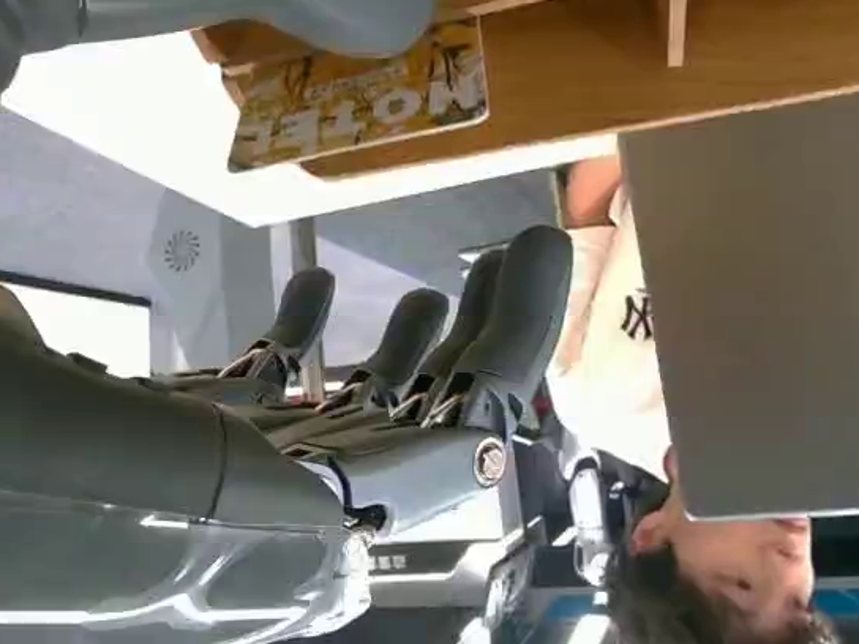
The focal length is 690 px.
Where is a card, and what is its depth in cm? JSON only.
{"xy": [359, 93], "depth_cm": 14.1}
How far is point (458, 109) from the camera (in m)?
0.13
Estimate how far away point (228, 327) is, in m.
1.44
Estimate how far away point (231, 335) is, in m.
1.43
